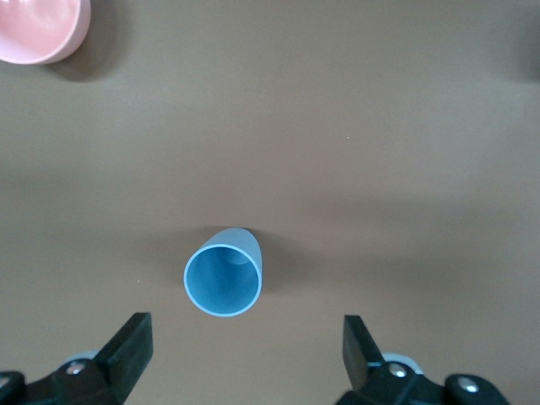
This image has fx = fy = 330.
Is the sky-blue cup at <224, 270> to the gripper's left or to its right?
Left, as far as I can tell.
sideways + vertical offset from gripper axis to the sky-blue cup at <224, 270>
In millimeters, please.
Go 48mm left and 54mm down.
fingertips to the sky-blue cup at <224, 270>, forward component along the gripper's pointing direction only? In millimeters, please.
247mm forward.
